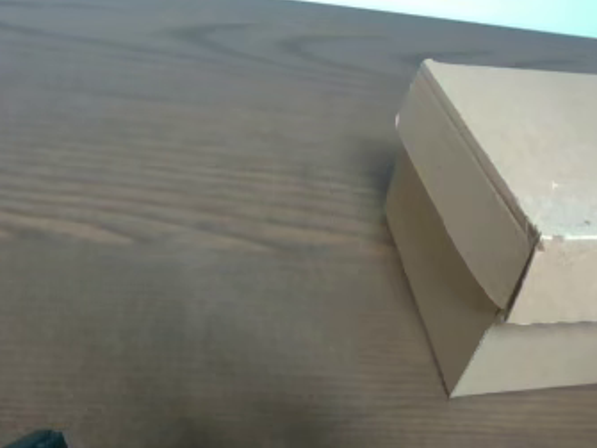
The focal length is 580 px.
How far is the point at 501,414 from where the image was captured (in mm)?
258

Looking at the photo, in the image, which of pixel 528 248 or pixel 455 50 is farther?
pixel 455 50

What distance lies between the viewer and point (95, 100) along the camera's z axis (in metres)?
0.41

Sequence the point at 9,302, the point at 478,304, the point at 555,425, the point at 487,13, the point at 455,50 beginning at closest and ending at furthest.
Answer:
the point at 478,304, the point at 555,425, the point at 9,302, the point at 455,50, the point at 487,13

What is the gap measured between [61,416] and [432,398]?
161 mm

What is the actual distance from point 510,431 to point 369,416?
66mm

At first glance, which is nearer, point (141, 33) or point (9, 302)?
point (9, 302)

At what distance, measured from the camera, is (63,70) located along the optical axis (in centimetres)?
44.0

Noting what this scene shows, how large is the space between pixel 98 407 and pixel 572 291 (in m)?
0.20

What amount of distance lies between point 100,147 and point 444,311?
239mm

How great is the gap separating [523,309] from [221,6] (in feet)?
1.47

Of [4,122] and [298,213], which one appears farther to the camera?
[4,122]

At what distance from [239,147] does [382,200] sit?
4.02 inches

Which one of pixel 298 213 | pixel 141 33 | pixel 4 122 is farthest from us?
pixel 141 33

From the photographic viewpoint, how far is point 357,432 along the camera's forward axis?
0.805ft

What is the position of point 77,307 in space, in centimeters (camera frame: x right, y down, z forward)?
(-10.5, 4.0, 28.1)

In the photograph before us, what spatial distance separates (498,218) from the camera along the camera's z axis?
21.2 centimetres

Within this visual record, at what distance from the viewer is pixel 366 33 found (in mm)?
551

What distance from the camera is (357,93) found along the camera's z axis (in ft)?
1.52

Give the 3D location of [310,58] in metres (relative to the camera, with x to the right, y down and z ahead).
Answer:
(0.012, -0.140, 0.500)

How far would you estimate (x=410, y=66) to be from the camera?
511 mm

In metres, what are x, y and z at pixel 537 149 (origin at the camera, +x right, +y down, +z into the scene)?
(0.098, -0.031, 0.233)

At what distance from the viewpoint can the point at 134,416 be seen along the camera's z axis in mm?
242
